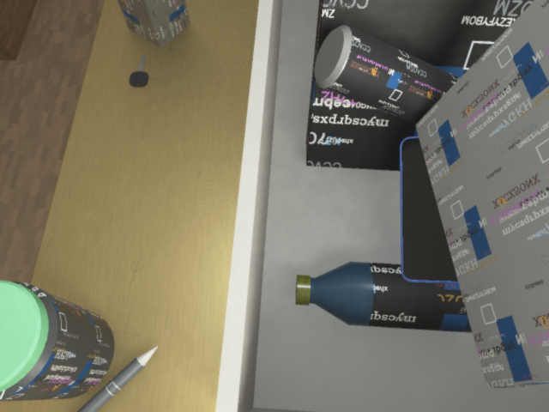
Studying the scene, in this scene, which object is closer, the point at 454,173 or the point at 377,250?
the point at 454,173

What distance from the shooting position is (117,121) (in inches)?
21.30

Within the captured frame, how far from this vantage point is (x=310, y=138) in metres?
0.460

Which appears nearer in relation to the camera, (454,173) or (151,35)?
(454,173)

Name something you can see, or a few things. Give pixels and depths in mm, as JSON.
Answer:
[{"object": "bottle", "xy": [384, 298], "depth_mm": 384}, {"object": "key", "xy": [139, 75], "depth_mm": 569}]

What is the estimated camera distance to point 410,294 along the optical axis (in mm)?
385

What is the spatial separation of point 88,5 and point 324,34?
142.7 cm

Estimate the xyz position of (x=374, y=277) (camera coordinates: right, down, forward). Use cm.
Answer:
(9.5, 6.8, 39.2)

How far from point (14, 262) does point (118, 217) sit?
0.804 m

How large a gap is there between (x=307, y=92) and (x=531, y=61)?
1.075 ft

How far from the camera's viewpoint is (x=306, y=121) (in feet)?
1.772

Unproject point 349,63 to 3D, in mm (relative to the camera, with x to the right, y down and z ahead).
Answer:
(60, -114, 328)

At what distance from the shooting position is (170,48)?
0.594 m

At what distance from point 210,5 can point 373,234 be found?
430 millimetres

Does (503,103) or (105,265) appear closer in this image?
(503,103)

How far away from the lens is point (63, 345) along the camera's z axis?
1.035ft

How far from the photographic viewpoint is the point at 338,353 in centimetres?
42.2

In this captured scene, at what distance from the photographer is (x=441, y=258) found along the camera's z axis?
0.375 meters
